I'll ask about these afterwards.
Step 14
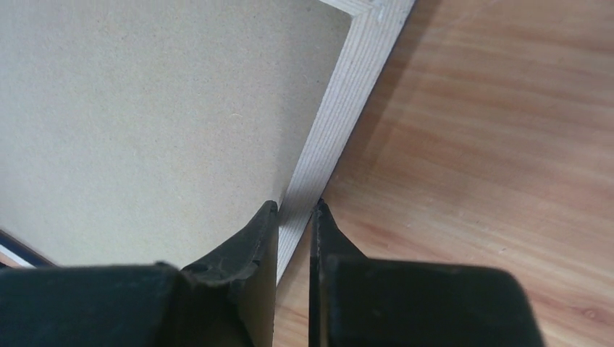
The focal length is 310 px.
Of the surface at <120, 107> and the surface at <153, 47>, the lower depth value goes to the surface at <153, 47>.
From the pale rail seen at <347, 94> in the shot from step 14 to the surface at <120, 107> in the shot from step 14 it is 13.1 centimeters.
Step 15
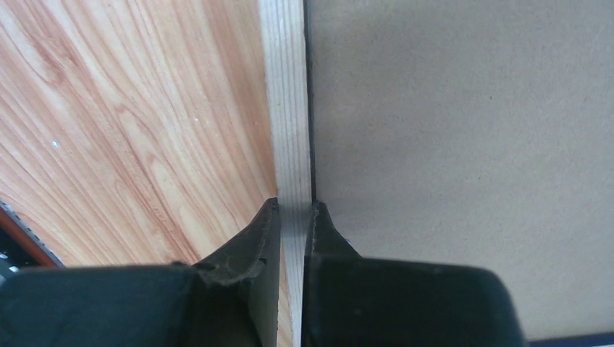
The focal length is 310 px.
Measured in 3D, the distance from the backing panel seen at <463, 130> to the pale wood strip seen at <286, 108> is 8.3 centimeters.
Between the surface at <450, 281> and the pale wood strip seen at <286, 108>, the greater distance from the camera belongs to the pale wood strip seen at <286, 108>.
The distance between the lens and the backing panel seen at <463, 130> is 14.3 centimeters.
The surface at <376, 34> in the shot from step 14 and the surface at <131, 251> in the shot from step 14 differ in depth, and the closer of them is the surface at <376, 34> in the shot from step 14.
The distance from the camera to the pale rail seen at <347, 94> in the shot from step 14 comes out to 12.3 centimeters.
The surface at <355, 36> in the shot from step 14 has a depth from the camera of 11.3 centimeters.
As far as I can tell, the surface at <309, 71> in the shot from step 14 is 12.7 centimeters from the camera.
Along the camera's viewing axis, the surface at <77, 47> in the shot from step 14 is 16.5 centimeters out.
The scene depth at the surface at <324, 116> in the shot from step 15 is 13.7 centimeters.
